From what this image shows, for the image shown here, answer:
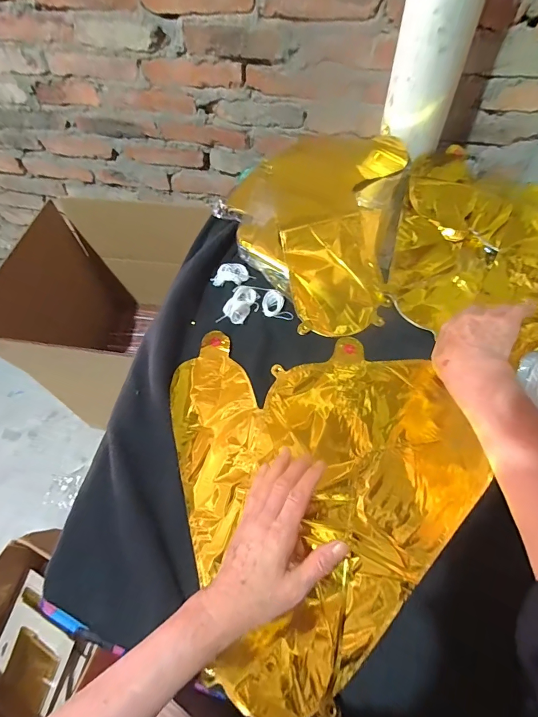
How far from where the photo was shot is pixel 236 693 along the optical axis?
0.337 m

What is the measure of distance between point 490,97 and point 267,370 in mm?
664

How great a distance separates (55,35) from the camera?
2.557 feet

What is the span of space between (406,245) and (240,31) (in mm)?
512

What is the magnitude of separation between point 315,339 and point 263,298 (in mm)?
104

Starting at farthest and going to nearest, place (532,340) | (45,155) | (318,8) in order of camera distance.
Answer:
1. (45,155)
2. (318,8)
3. (532,340)

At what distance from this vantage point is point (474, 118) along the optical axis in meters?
0.725

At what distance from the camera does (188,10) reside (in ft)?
2.309

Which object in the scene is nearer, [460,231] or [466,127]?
[460,231]

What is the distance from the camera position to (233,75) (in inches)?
30.03

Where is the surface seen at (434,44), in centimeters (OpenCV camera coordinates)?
(24.0, -45.6, 55.2)

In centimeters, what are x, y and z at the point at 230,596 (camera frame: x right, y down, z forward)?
(-3.5, 21.4, 34.5)

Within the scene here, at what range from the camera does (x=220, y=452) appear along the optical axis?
1.523ft

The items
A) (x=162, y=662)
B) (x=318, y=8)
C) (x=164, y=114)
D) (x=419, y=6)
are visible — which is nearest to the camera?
(x=162, y=662)

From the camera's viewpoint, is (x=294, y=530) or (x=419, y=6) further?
(x=419, y=6)

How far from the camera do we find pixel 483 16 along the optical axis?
23.58 inches

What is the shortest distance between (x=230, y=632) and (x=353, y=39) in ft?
2.912

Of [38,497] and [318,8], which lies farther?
[38,497]

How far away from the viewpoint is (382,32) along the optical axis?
65.4cm

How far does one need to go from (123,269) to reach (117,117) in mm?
417

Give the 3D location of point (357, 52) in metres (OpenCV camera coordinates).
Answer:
(0.160, -0.552, 0.684)

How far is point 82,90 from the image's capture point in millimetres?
858

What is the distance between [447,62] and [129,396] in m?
0.670
